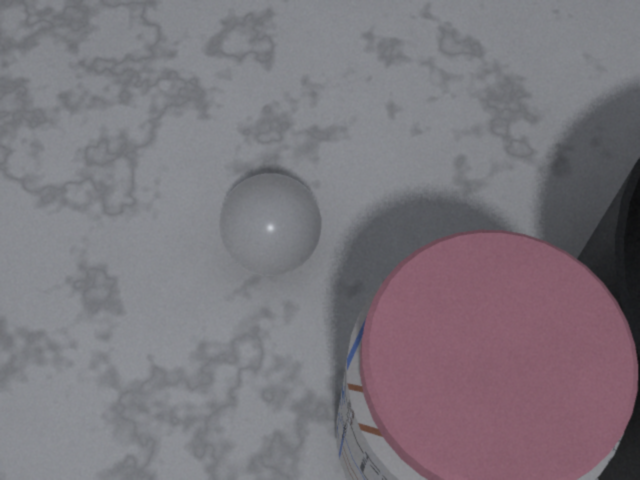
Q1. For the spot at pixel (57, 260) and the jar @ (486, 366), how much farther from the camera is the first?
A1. 0.131 meters.

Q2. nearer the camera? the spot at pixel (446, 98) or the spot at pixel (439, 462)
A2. The spot at pixel (439, 462).

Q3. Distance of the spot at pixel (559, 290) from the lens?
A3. 0.281 meters.

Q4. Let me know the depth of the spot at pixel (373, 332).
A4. 0.274 meters.

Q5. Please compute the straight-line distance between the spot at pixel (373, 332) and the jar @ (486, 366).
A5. 0.034 meters.

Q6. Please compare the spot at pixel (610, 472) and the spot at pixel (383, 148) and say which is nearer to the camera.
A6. The spot at pixel (610, 472).

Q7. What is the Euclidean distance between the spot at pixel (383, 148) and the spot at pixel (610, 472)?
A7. 0.171 meters.

